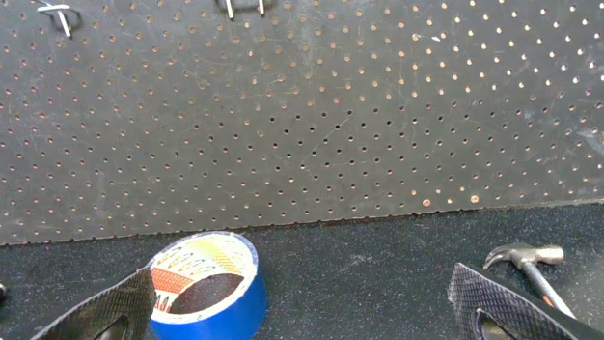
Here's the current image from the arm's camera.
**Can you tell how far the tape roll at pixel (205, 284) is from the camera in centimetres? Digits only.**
29.0

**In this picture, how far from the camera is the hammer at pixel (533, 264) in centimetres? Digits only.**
26.1

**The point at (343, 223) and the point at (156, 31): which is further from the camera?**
point at (343, 223)

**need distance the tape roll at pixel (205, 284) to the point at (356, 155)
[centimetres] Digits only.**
19.1

